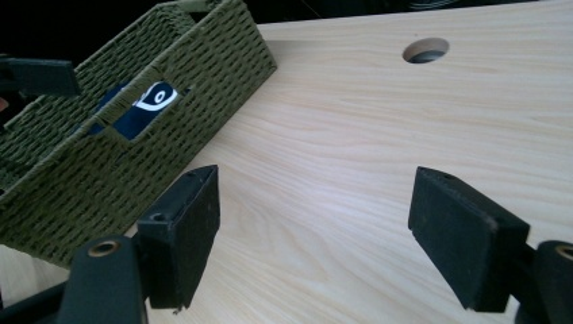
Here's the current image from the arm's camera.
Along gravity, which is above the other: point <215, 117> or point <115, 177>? point <115, 177>
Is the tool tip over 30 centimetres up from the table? No
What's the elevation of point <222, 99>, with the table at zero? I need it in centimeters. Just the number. 3.1
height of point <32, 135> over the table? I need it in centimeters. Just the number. 9.0
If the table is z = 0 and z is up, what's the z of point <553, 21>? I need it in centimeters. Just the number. 0.0
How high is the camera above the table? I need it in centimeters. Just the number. 22.0
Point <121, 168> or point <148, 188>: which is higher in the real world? point <121, 168>
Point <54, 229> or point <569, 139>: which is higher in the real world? point <54, 229>
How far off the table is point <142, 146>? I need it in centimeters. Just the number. 6.3
